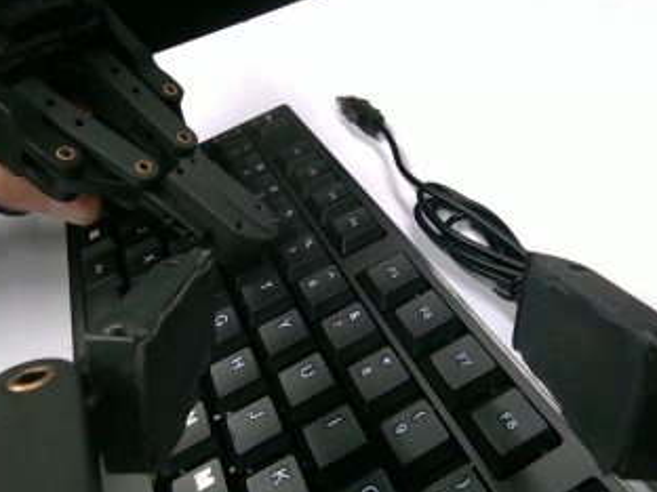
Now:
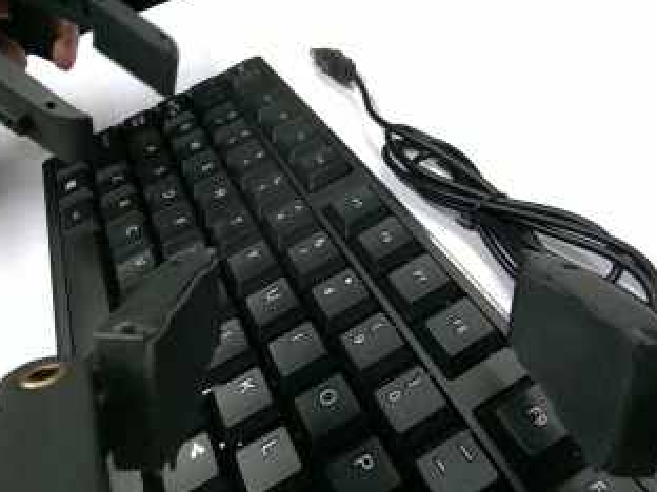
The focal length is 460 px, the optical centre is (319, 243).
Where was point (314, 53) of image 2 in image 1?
[341, 102]
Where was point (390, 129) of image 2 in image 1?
[422, 188]
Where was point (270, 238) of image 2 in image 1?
[301, 305]
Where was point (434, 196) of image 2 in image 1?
[471, 264]
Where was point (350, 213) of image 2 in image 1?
[386, 284]
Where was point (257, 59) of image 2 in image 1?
[285, 108]
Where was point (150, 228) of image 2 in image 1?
hidden
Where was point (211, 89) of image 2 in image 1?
[238, 138]
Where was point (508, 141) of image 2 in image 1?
[544, 205]
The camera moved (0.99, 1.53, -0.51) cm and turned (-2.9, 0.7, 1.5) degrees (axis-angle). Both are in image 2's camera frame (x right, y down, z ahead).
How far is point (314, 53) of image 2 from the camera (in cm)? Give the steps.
Same point in image 1: (341, 102)
Lens distortion: small
With the camera's turn undone = (341, 102) rotated by (2.9, -0.7, -1.5) degrees = (332, 76)
Shift in y = 76 - 53 = 23 px
Pixels from centre = 76 - 243 = -167 px
Depth = (focal length * move down - pixels from centre * move ahead) / shift = (460 * 1.53 - (-167) * (-0.51)) / 23 = (703.8 - 85.17) / 23 = 618.63 / 23 = 26.9 cm
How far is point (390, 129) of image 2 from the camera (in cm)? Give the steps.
Same point in image 1: (422, 188)
Lens distortion: small
With the camera's turn undone = (422, 188) rotated by (2.9, -0.7, -1.5) degrees = (415, 162)
Shift in y = 162 - 129 = 33 px
Pixels from centre = 162 - 243 = -81 px
Depth = (focal length * move down - pixels from centre * move ahead) / shift = (460 * 1.53 - (-81) * (-0.51)) / 33 = (703.8 - 41.31) / 33 = 662.49 / 33 = 20.1 cm
